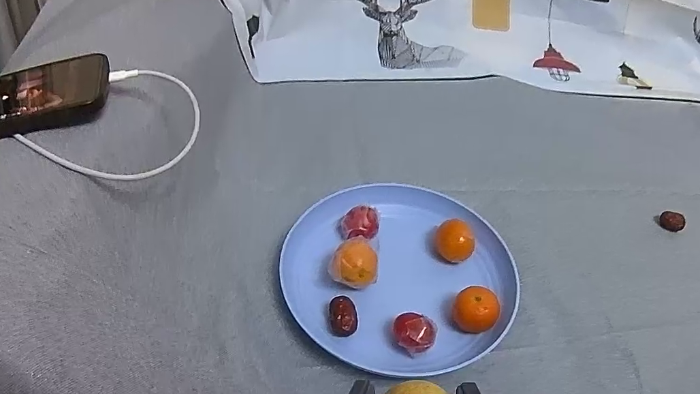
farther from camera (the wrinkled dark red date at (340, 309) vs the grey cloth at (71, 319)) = wrinkled dark red date
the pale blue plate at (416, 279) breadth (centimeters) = 20.2
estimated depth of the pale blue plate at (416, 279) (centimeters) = 43.9
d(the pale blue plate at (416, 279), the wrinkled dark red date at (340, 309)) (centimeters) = 8.0
